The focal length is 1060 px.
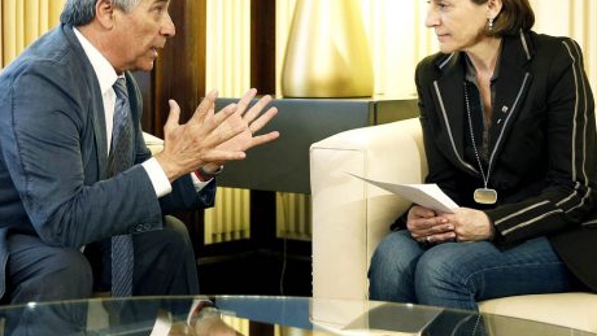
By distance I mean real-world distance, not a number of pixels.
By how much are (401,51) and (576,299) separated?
5.62 feet

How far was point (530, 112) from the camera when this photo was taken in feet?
8.11

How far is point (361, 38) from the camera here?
350 cm

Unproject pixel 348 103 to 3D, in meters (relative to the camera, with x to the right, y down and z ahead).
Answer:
(0.15, -0.20, 3.25)

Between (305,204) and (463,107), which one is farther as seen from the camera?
(305,204)

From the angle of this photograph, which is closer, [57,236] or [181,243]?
[57,236]

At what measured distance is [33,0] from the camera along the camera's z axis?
3456 mm

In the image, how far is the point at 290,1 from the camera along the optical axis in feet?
13.7

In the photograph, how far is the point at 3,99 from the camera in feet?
7.22

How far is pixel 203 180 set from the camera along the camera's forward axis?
2577 millimetres

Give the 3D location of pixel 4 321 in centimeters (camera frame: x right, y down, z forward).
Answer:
(-45, 23, 161)

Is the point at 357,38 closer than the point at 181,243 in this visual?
No

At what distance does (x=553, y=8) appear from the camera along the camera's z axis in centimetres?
342

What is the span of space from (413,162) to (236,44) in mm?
1657

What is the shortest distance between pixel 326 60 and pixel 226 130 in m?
1.15

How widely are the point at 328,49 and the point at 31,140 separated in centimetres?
148

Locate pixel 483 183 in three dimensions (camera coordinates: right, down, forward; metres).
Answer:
(0.44, 0.04, 2.56)

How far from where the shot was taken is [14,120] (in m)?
2.17

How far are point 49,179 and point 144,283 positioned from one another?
19.1 inches

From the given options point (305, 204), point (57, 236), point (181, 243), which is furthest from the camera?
point (305, 204)

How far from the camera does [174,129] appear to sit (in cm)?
231

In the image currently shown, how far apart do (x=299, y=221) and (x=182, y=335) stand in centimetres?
268

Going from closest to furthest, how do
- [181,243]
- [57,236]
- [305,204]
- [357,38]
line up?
1. [57,236]
2. [181,243]
3. [357,38]
4. [305,204]
